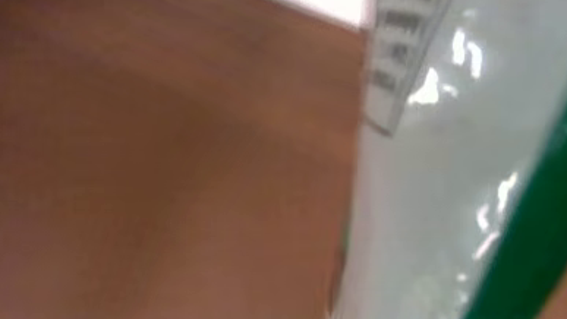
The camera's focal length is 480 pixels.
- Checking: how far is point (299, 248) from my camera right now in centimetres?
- 39.4 cm.
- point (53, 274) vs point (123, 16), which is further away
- Point (123, 16).
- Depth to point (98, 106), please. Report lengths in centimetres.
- 51.1 cm.
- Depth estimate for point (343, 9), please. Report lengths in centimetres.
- 50.6 cm.
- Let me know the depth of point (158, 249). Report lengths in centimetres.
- 41.7 cm.
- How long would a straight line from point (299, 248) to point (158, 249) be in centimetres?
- 12.0 cm.
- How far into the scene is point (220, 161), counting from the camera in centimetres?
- 45.2 cm.
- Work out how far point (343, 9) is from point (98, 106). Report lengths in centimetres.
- 26.7 cm.
